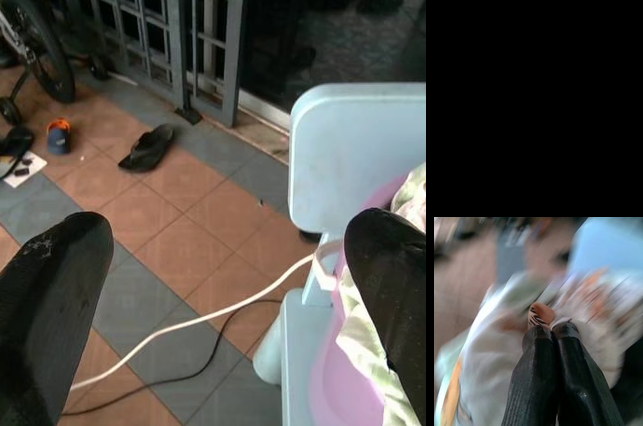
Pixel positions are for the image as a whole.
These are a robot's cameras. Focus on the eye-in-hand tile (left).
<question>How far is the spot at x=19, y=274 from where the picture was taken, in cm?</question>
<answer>About 6.6 centimetres.</answer>
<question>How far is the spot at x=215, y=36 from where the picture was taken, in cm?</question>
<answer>About 113.3 centimetres.</answer>
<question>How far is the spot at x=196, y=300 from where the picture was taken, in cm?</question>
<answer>About 92.6 centimetres.</answer>
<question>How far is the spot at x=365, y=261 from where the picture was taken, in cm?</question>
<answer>About 9.3 centimetres.</answer>
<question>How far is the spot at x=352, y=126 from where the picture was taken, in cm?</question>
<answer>About 37.5 centimetres.</answer>
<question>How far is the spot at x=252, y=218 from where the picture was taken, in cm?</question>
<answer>About 106.3 centimetres.</answer>
